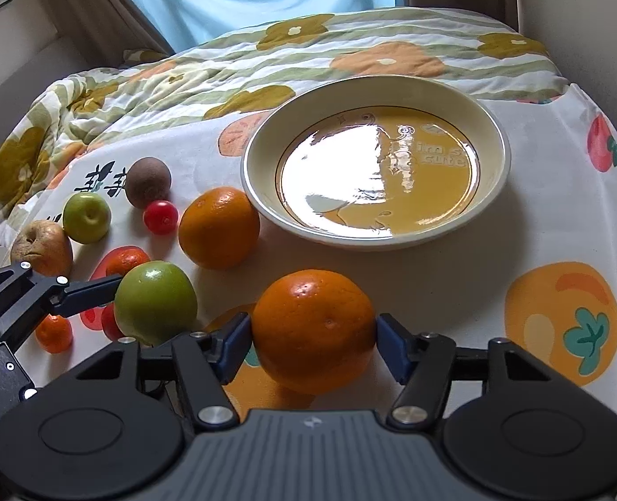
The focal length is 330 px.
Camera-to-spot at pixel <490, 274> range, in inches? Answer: 7.0in
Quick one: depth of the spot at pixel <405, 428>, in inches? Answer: 2.2in
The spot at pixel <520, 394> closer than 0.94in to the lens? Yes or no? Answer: No
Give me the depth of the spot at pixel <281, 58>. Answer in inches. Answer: 33.7in
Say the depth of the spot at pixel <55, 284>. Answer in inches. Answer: 5.6in
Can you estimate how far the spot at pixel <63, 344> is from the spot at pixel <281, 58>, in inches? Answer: 36.3in
